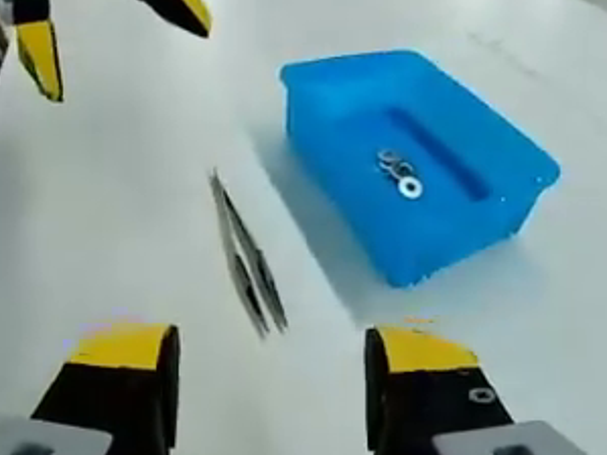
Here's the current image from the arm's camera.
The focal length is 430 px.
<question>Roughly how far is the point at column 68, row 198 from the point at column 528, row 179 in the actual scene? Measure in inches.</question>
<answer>12 inches</answer>
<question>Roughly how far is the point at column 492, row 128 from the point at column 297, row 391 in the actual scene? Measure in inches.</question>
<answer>8 inches</answer>
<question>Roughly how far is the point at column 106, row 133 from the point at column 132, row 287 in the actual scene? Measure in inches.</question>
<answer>6 inches</answer>
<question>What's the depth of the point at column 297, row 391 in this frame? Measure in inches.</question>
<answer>7 inches</answer>
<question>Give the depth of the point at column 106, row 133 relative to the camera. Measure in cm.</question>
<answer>30 centimetres</answer>
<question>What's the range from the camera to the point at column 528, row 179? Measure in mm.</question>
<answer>246 millimetres</answer>
